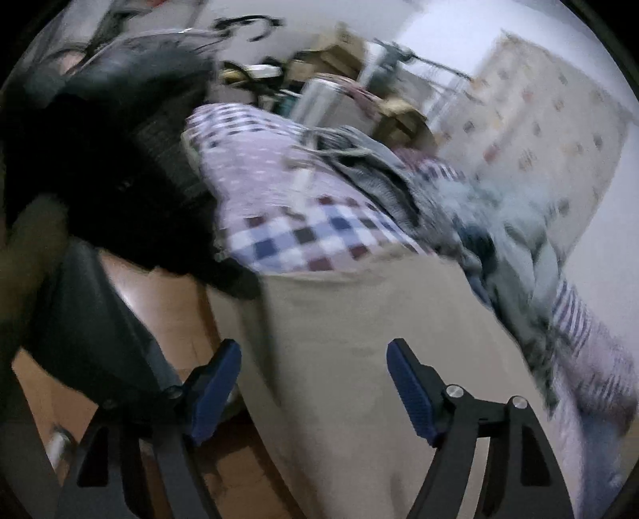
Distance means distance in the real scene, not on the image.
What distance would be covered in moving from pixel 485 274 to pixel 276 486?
0.65 meters

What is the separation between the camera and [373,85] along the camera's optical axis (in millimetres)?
1176

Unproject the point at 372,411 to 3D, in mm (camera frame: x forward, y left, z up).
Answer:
(158, -42, -99)

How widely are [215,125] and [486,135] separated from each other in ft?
5.21

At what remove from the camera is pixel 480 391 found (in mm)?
187

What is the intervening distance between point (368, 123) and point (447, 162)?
0.59 m

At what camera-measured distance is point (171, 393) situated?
69 millimetres

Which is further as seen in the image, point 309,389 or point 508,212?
point 508,212

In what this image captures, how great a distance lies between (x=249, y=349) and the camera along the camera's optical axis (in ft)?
0.73

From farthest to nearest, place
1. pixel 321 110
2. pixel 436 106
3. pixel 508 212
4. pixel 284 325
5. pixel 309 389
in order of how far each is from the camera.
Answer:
pixel 436 106, pixel 321 110, pixel 508 212, pixel 284 325, pixel 309 389

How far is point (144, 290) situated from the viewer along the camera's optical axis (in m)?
0.59

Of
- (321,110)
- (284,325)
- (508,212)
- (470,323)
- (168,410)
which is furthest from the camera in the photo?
(321,110)

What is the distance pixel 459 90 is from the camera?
44.90 inches

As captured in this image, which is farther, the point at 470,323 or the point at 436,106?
the point at 436,106

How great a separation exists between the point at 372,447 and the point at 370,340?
0.09 metres

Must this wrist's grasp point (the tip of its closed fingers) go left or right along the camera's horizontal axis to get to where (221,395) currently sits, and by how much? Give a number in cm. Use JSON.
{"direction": "left", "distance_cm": 3.9}

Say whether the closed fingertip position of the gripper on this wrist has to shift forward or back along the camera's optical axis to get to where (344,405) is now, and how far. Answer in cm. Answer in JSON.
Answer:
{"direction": "forward", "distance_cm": 2.9}

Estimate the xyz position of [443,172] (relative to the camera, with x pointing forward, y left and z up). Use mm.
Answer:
(912, -572, 465)

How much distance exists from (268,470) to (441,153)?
1856mm

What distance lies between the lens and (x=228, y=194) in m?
0.32

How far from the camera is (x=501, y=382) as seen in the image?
20.3 centimetres

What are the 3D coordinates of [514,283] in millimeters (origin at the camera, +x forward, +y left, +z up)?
(393, -420, -13)

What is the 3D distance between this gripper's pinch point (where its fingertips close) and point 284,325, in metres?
0.07

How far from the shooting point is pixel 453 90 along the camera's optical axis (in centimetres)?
116.7

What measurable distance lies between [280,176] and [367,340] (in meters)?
0.26

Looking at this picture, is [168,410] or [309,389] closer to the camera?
[168,410]

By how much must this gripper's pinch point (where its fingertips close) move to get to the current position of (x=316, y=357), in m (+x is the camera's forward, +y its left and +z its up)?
(0.050, 0.000, -0.024)
